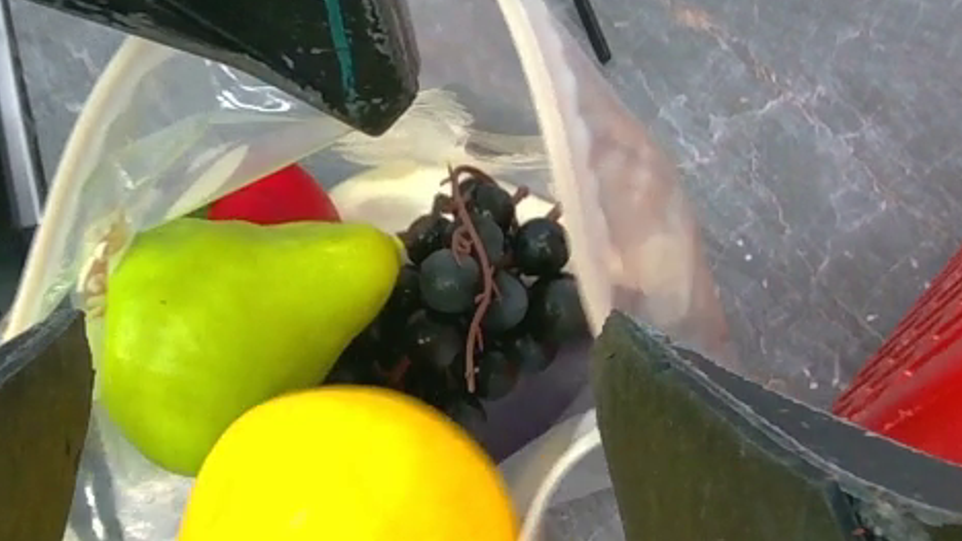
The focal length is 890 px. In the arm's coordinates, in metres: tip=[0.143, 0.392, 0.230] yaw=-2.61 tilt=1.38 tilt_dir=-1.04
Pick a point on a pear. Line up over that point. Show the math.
Pear: pixel (243, 301)
Where the gripper would land: (345, 416)
Error right in the image ≈ -0.026 m
Error up in the image ≈ 0.033 m
Image right, in the arm's axes = (cos(yaw), sin(yaw)) = (cos(-2.61), sin(-2.61)) = (-0.862, -0.507)
Image up, in the arm's axes = (-sin(yaw), cos(yaw)) = (0.507, -0.862)
Move = error right * image right + error up * image up = -0.026 * (-0.862, -0.507) + 0.033 * (0.507, -0.862) = (0.039, -0.015) m
New position = tip + move = (0.143, 0.392) + (0.039, -0.015) = (0.182, 0.377) m
Length of the move = sqrt(0.039^2 + (-0.015)^2) = 0.042 m
Lined up to begin with (within 0.02 m)? 0.042 >= 0.02, so no
